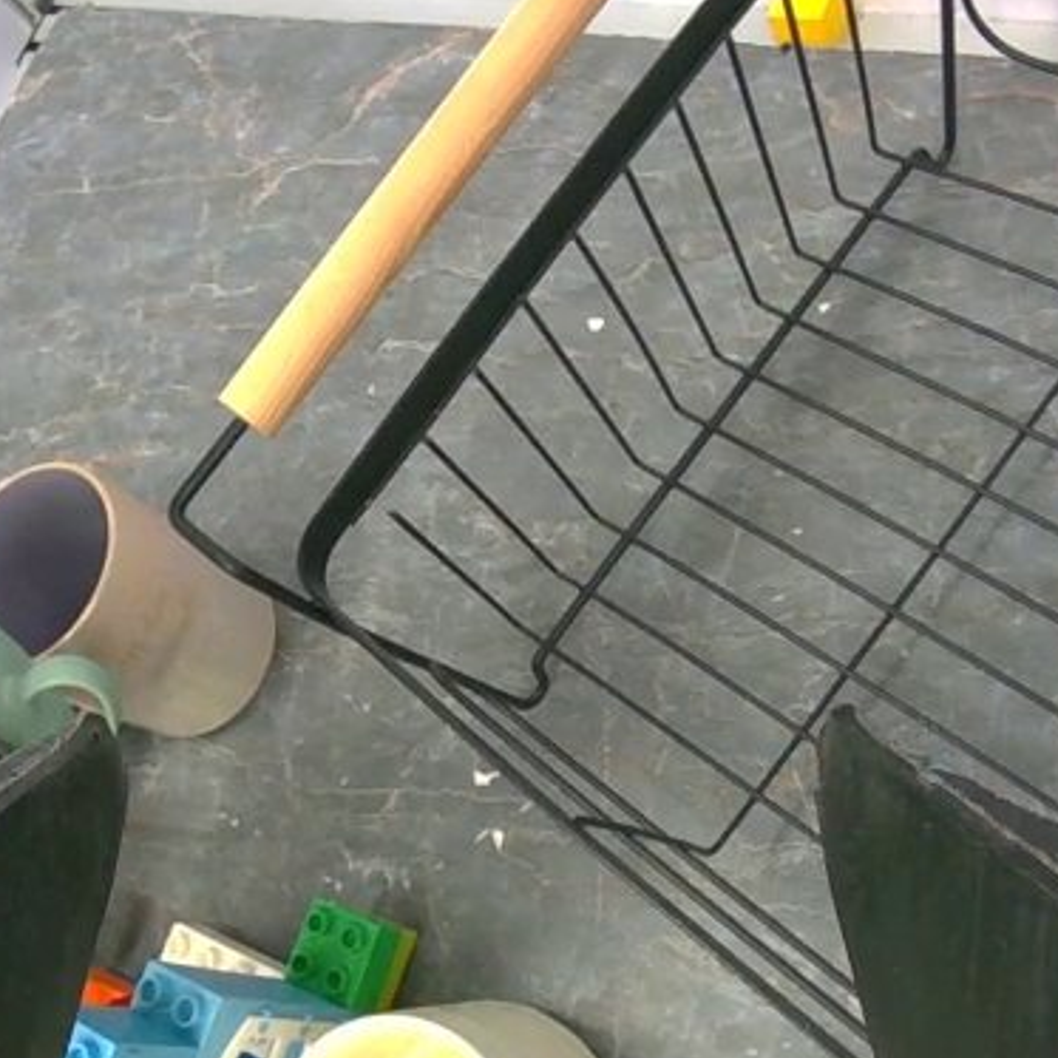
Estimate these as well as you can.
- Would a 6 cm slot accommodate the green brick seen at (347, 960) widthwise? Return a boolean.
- True
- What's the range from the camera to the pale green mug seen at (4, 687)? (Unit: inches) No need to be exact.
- 15 in
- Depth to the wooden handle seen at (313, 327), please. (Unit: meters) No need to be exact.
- 0.33 m
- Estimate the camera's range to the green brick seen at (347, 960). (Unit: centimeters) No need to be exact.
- 44 cm
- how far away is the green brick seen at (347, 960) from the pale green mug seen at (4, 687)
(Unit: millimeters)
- 159 mm
